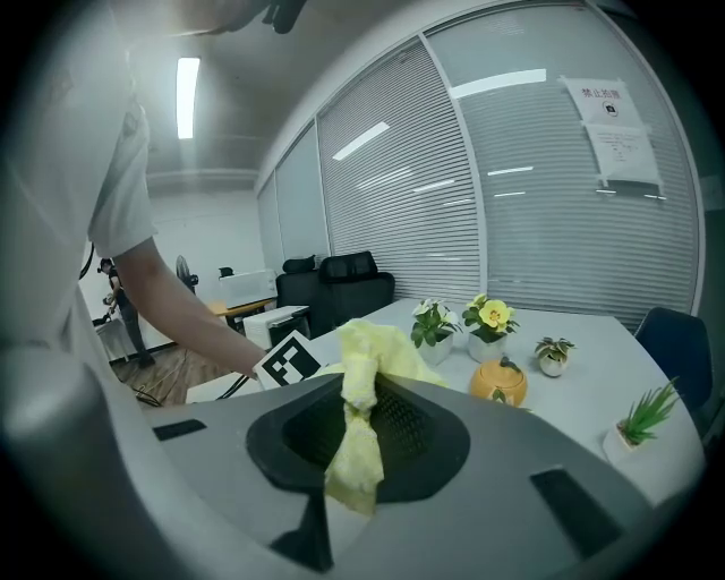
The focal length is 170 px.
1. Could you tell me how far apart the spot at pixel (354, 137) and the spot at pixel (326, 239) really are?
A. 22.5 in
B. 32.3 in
B
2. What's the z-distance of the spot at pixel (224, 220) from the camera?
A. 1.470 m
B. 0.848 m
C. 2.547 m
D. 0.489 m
C
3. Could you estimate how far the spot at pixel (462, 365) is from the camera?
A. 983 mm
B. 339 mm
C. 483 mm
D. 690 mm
B
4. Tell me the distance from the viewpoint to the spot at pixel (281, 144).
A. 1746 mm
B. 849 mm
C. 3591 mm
A
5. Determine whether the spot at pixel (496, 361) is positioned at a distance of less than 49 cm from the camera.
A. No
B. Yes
B
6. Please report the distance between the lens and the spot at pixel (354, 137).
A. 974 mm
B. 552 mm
A
